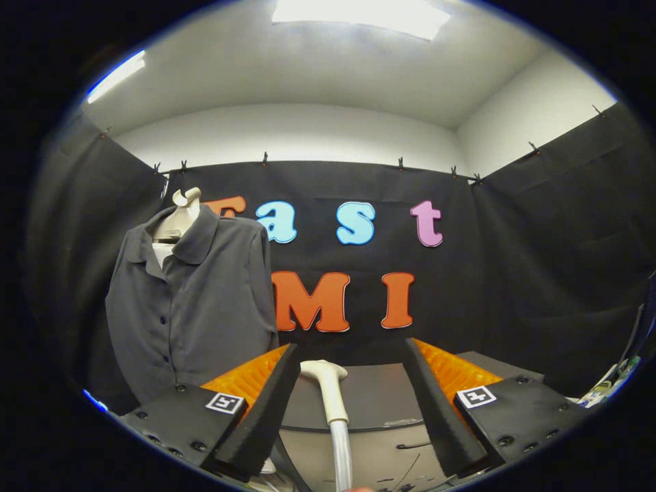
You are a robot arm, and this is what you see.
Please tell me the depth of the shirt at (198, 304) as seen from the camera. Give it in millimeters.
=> approx. 366 mm
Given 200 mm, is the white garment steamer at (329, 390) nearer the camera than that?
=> no
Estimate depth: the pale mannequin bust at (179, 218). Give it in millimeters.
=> approx. 456 mm
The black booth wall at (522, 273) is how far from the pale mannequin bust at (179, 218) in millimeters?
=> approx. 1430 mm
